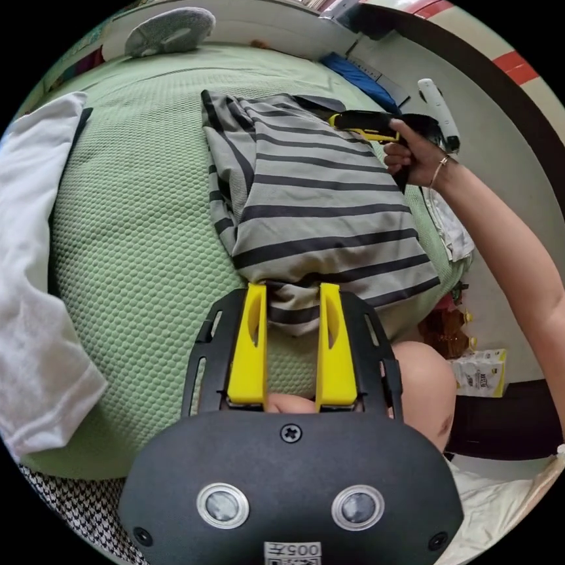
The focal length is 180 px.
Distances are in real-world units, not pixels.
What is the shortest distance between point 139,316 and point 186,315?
0.049m

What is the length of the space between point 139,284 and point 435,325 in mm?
1475

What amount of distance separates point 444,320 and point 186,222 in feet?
4.620

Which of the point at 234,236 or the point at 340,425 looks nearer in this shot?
the point at 340,425

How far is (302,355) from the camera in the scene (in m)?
0.170

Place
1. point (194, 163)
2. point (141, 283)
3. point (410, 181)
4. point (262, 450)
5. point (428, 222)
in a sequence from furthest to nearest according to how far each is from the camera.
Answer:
1. point (428, 222)
2. point (410, 181)
3. point (194, 163)
4. point (141, 283)
5. point (262, 450)

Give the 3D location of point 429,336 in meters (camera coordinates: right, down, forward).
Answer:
(1.066, 0.380, 1.027)

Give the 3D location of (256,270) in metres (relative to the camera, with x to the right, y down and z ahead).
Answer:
(-0.021, -0.011, 0.152)

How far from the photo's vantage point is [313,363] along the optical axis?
174 mm

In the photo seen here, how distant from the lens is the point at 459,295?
81.5cm

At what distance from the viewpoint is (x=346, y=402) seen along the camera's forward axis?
59mm

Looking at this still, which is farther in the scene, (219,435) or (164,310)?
(164,310)

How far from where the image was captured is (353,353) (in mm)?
76

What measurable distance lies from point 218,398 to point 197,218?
179 millimetres

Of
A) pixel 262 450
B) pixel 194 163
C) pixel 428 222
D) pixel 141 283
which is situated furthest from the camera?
pixel 428 222

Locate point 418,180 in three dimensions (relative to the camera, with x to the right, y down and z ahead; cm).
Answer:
(21.4, -17.0, 22.1)

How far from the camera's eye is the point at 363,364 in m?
0.071

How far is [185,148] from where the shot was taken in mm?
195

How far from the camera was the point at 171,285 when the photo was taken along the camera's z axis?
159mm

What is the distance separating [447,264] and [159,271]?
2.089ft

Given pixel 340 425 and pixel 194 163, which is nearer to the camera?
pixel 340 425

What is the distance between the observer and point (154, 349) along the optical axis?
0.463 feet

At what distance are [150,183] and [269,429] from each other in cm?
25.5
